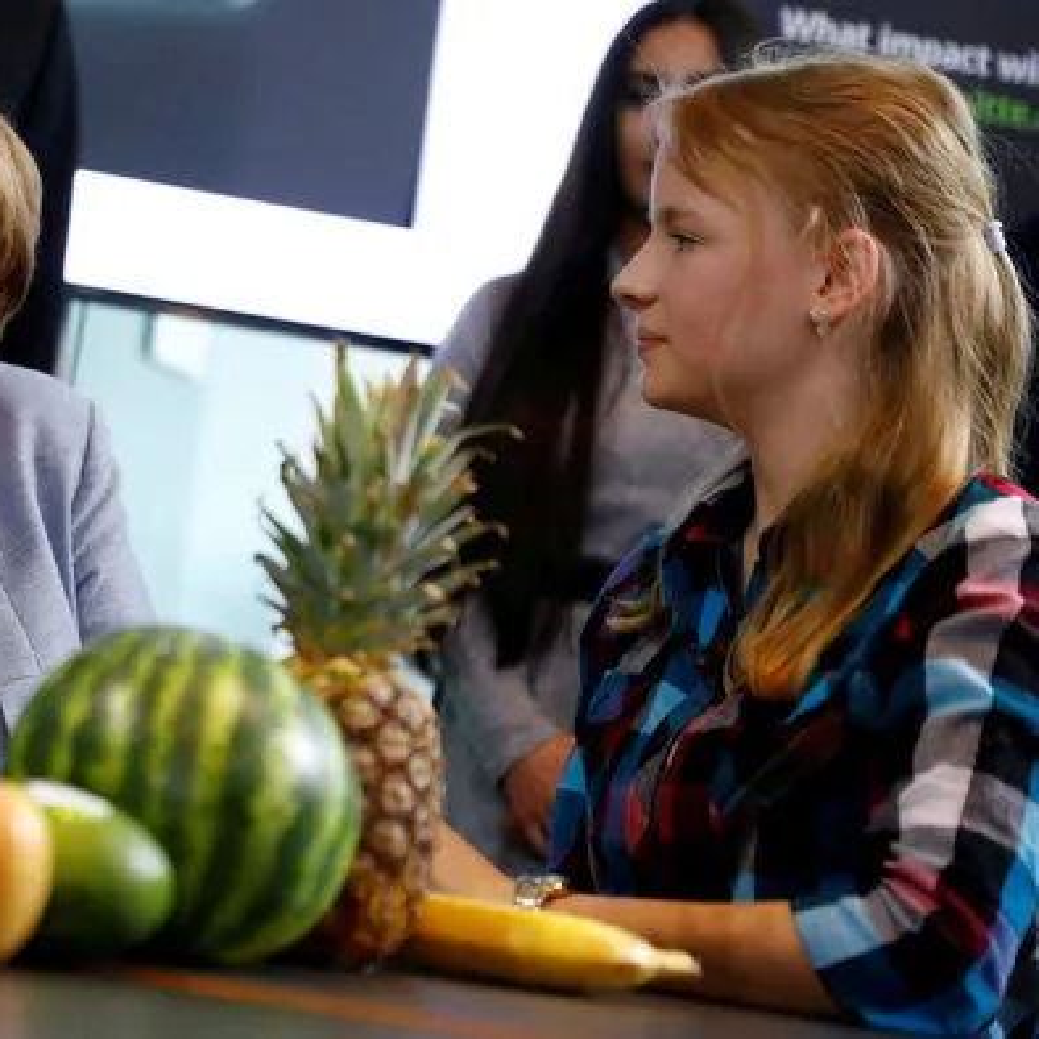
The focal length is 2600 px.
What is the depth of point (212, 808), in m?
1.39
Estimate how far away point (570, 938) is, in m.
1.59
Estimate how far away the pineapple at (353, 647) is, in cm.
154.2
